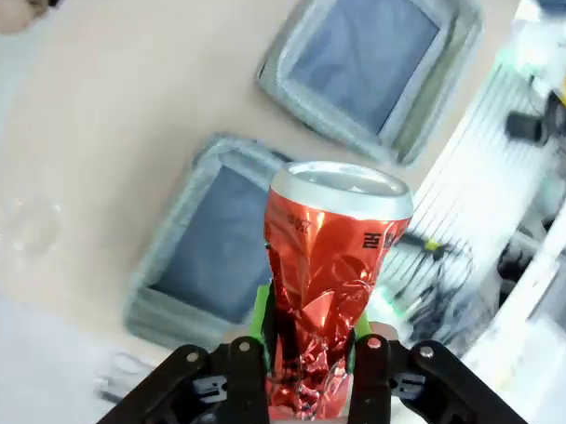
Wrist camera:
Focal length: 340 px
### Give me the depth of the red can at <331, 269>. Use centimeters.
around 10.1 centimeters

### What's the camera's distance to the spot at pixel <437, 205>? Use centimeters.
around 72.4 centimeters

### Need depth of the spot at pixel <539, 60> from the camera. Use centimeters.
around 57.2 centimeters

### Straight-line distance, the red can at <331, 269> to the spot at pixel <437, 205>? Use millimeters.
around 710 millimeters

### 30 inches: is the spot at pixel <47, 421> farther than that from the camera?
yes

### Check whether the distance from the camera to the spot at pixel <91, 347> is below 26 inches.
no

